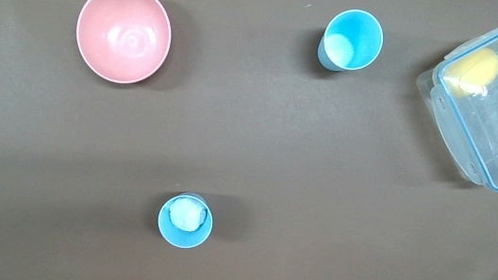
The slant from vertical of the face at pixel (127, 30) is 78 deg.
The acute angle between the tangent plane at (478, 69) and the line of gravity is 80 deg.
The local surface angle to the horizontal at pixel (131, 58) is 11 deg.
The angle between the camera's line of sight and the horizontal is 87 deg.
